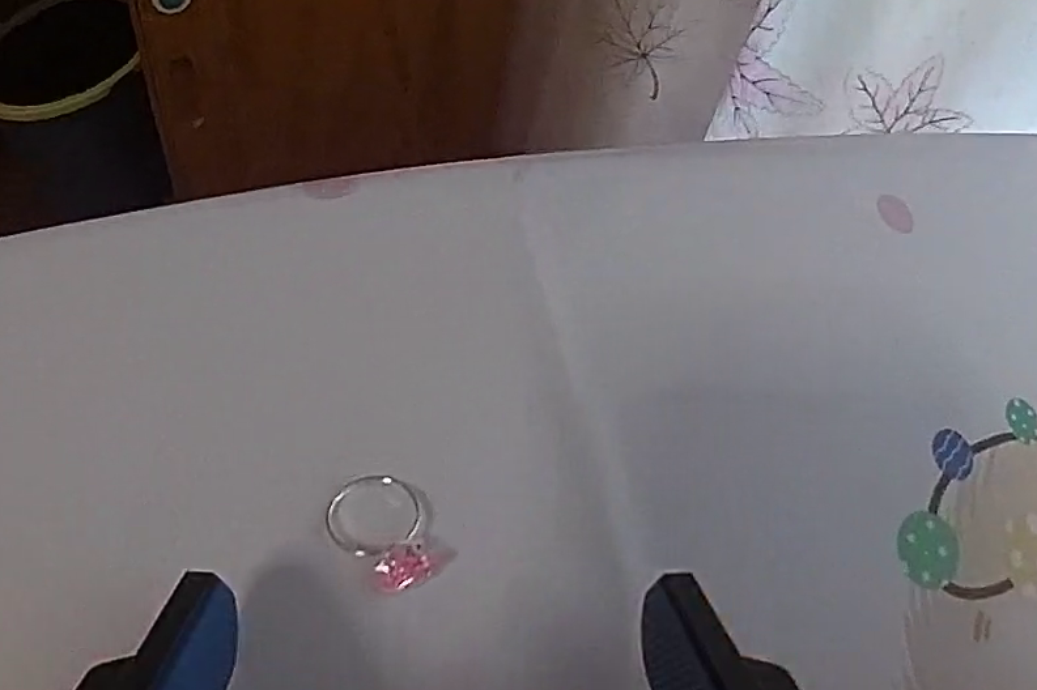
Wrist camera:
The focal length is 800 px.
the bin at (59, 68) is the destination; in depth from the camera, the pink stone goes farther
If the robot picked up the pink stone, it would carry it to the bin at (59, 68) by moving it to the left in the frame.
The pink stone is the target; the vertical direction the bin at (59, 68) needs to travel in the image is down.
